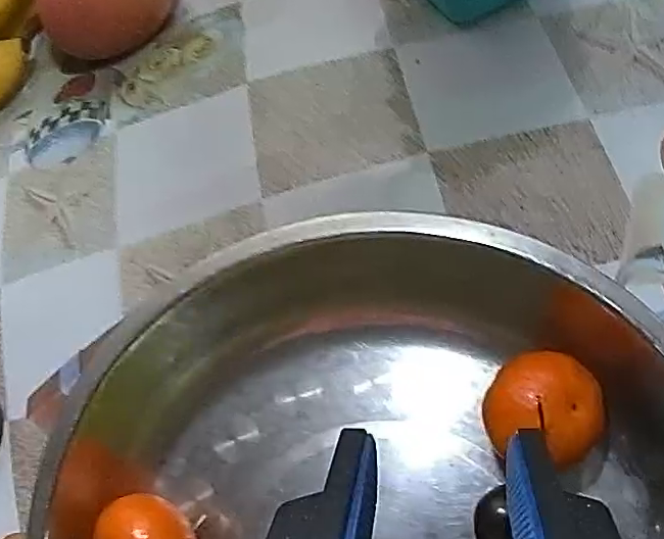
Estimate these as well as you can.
Of pixel (266, 380) and the dark cherry near (492, 528), the camera is closer to the dark cherry near (492, 528).
In camera coordinates, pixel (264, 149) has a depth of 26 centimetres.
From the lens, pixel (604, 141) is about 22 centimetres away.
The Euclidean distance from pixel (264, 149) to the dark cherry near (492, 528) measures 17 centimetres.
The range from the camera to pixel (470, 469) is 19 centimetres.
Pixel (533, 365) sits 17 centimetres from the camera.
From the lens, pixel (378, 293) is about 21 centimetres away.
The camera sees pixel (121, 432) at a depth of 21 centimetres.
